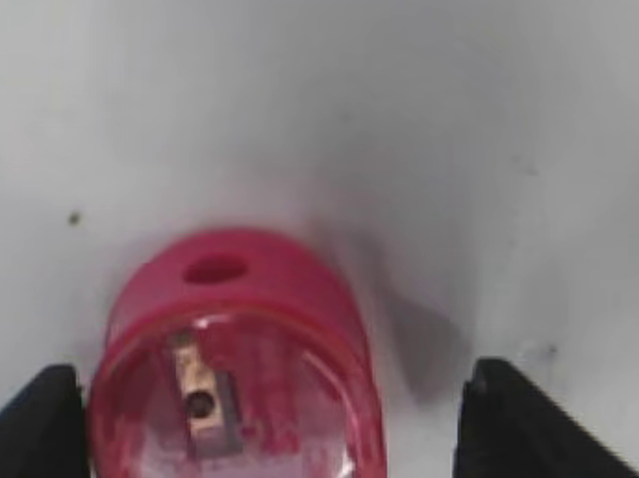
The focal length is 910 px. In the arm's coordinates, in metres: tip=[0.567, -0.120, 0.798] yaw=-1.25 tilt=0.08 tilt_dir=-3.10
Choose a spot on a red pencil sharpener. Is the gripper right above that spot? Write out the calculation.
Red pencil sharpener: pixel (238, 410)
Spot straight below the gripper: (266, 388)
Gap right in the image ≈ -0.003 m
Gap up in the image ≈ 0.006 m (measured parallel to the ground, though from here the point appears below the landing spot)
Image right, in the arm's axes = (cos(yaw), sin(yaw)) = (cos(-1.25), sin(-1.25)) = (0.315, -0.949)
Image up, in the arm's axes = (-sin(yaw), cos(yaw)) = (0.949, 0.315)
Move = gap right × image right + gap up × image up = -0.003 × (0.315, -0.949) + 0.006 × (0.949, 0.315) = (0.005, 0.005) m
Goal = tip + move = (0.567, -0.120) + (0.005, 0.005) = (0.572, -0.115) m
Distance to move = √(0.005² + 0.005²) = 0.007 m
Lined up (within 0.02 m)? 0.007 < 0.02, so yes
